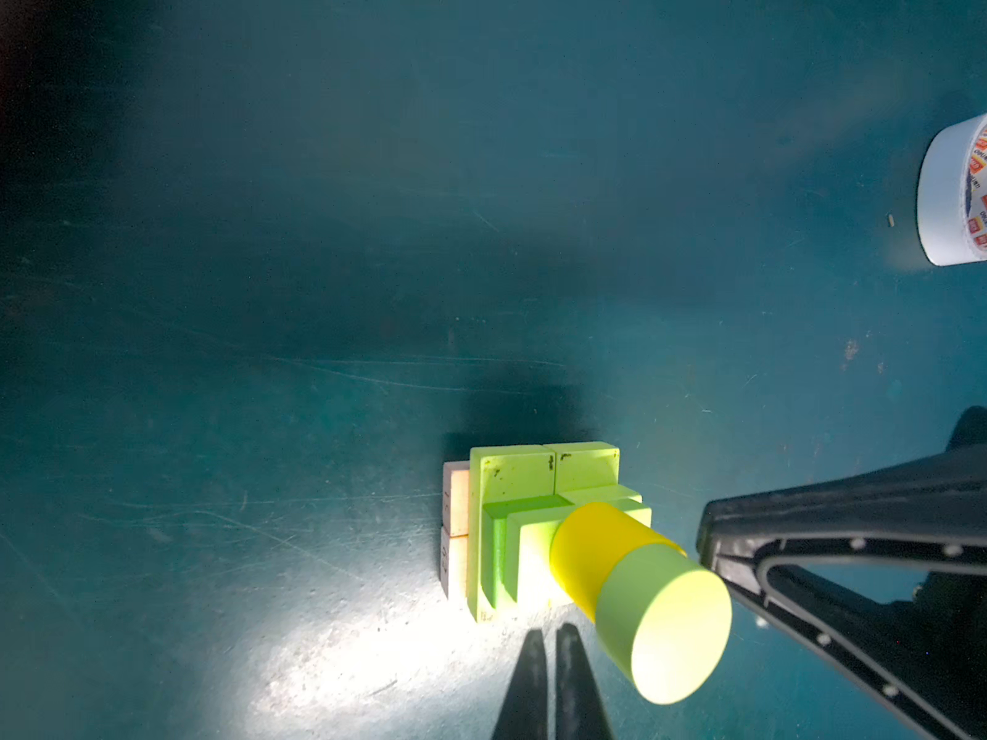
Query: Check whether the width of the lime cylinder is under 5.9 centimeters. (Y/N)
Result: Y
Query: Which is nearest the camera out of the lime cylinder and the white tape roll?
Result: The lime cylinder, by the look of it.
